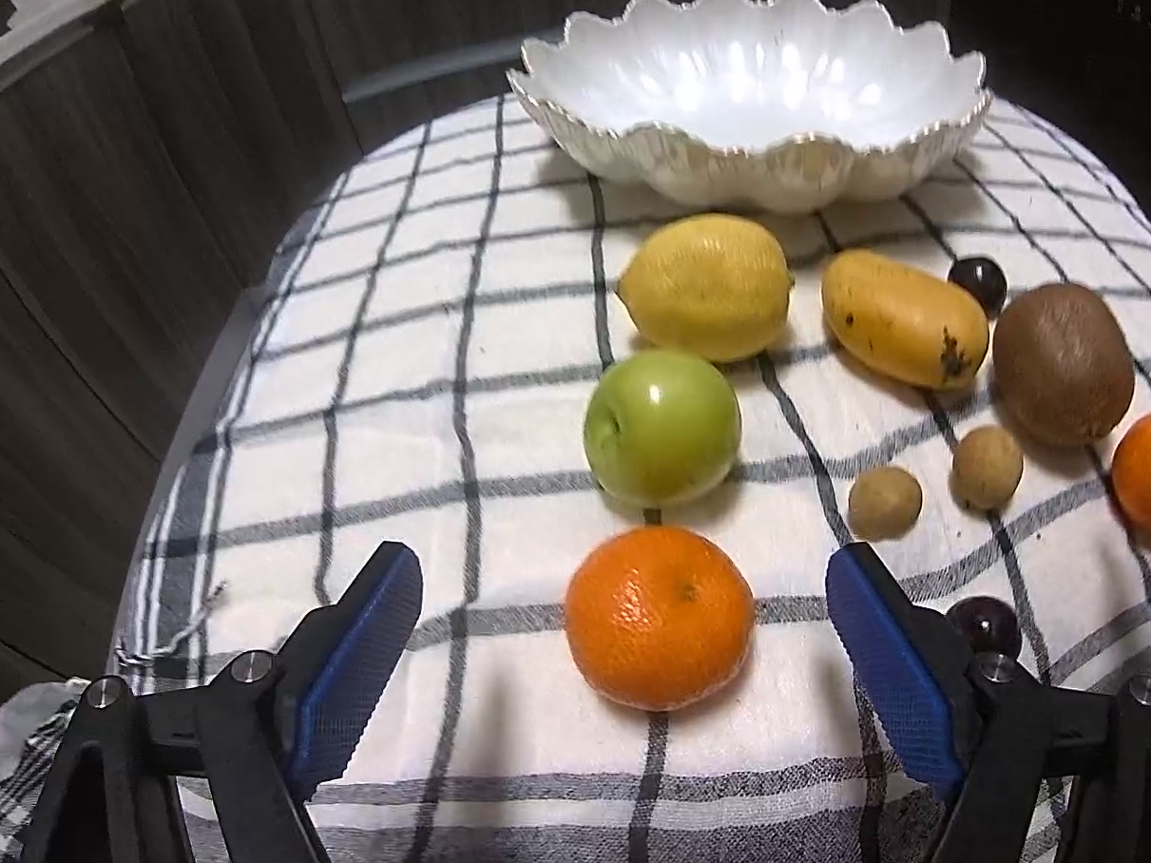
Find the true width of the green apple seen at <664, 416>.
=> approx. 4.6 centimeters
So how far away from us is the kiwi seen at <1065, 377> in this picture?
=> approx. 15.4 centimeters
